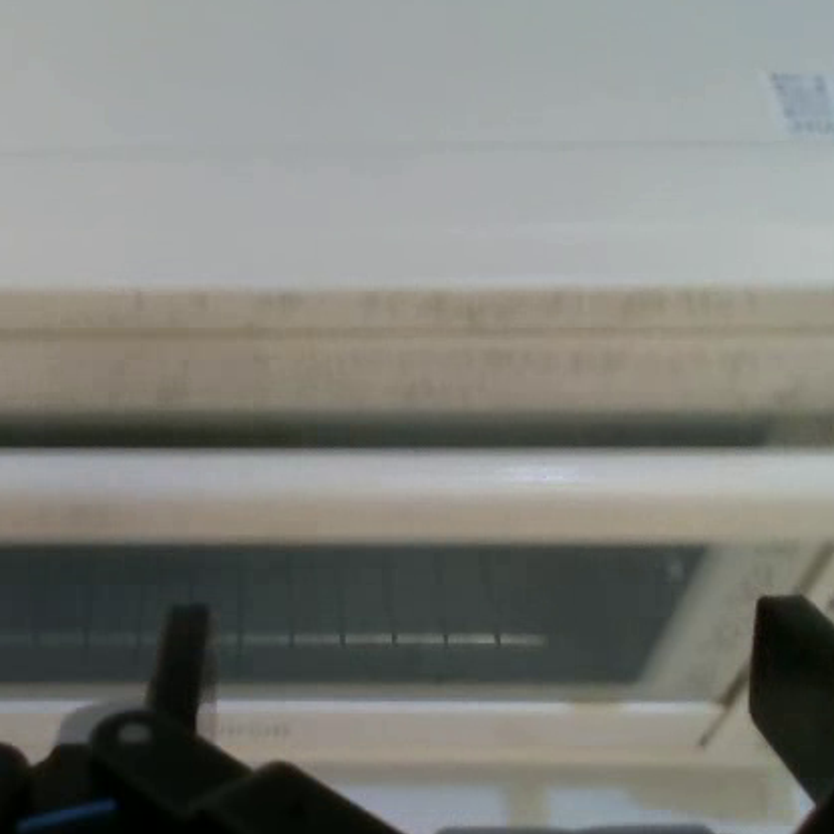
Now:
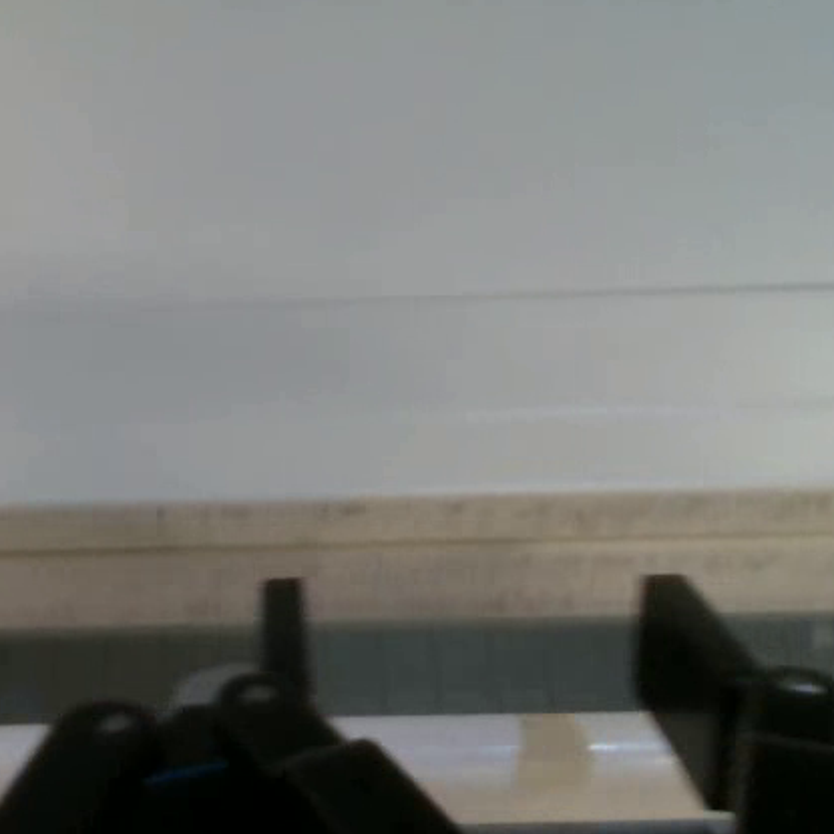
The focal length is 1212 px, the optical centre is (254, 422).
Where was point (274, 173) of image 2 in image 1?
[242, 62]
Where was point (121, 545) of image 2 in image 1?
[107, 329]
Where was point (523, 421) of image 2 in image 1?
[428, 238]
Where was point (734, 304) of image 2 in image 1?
[604, 161]
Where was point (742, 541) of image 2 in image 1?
[599, 338]
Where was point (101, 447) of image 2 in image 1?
[93, 250]
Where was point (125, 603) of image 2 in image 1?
[110, 386]
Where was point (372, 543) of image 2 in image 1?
[307, 333]
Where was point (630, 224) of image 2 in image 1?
[528, 103]
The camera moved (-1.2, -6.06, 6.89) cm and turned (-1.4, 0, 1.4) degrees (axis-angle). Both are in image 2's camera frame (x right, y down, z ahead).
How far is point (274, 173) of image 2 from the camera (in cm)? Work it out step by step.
Match in image 1: (242, 62)
Lens distortion: small
Without the rotation = (242, 62) rotated by (1.4, 0, -1.4) degrees = (233, 30)
Parallax in y = 30 - 173 = -143 px
Pixels from centre = 30 - 422 = -392 px
Depth = (focal length × move down - pixels from centre × move ahead) / parallax = (1212 × (-6.06) - (-392) × 6.89) / (-143) = (-7344.72 - (-2700.88)) / (-143) = -4643.84 / (-143) = 32.5 cm
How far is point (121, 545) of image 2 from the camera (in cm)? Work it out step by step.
Match in image 1: (107, 329)
Lens distortion: small
Without the rotation = (107, 329) rotated by (1.4, 0, -1.4) degrees = (104, 303)
Parallax in y = 303 - 545 = -242 px
Pixels from centre = 303 - 422 = -119 px
Depth = (focal length × move down - pixels from centre × move ahead) / parallax = (1212 × (-6.06) - (-119) × 6.89) / (-242) = (-7344.72 - (-819.91)) / (-242) = -6524.81 / (-242) = 27.0 cm
